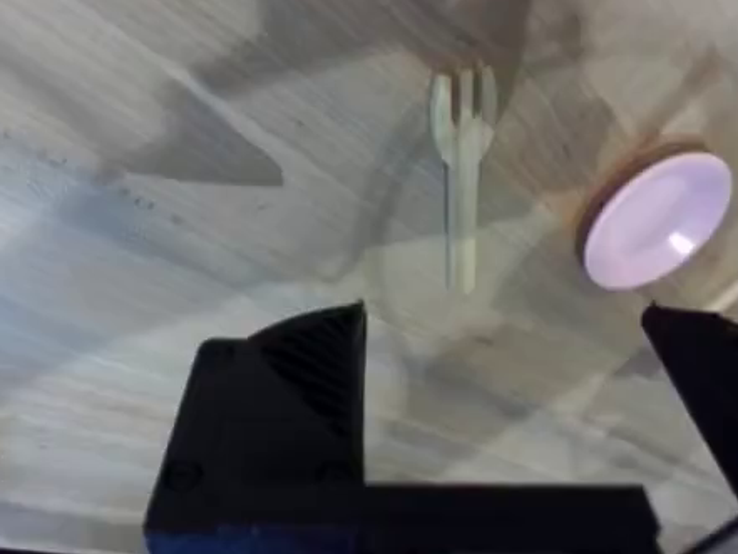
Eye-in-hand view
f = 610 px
the depth at the point at (414, 285)? Answer: About 28.7 centimeters
Give me the depth of the point at (285, 456). Answer: About 11.2 centimeters
How far away does the point at (512, 374) sit from the point where this was shot? Answer: About 36.5 centimeters
Give me the depth of the point at (141, 451). Answer: About 30.3 centimeters
Quick check: how far is the point at (322, 46) from the point at (285, 456)? Answer: About 13.8 centimeters
